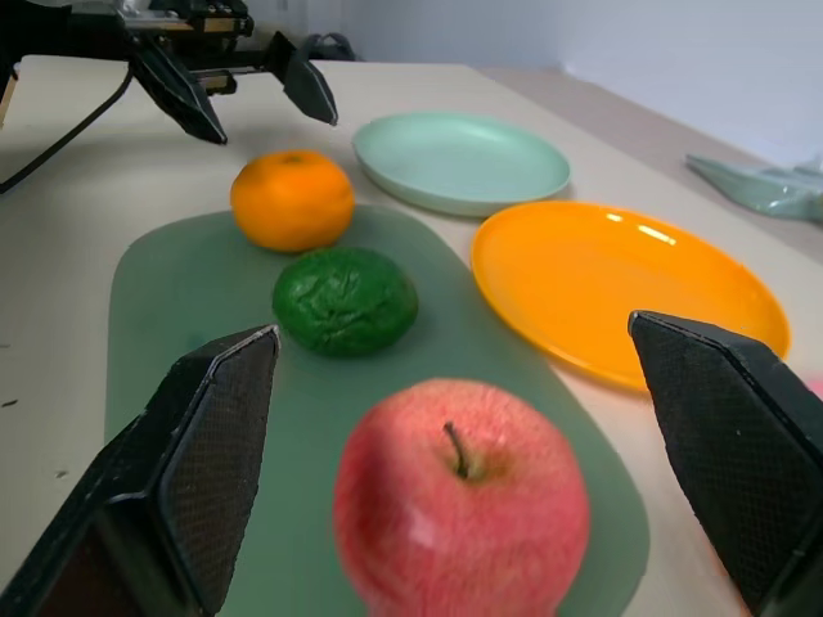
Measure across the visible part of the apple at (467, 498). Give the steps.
Actual size: about 7.2 cm
Edges: (334, 498), (587, 498)
Size in the image = 587 - 334 = 253 px
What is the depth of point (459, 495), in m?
0.131
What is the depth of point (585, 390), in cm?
26.4
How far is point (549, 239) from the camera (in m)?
0.383
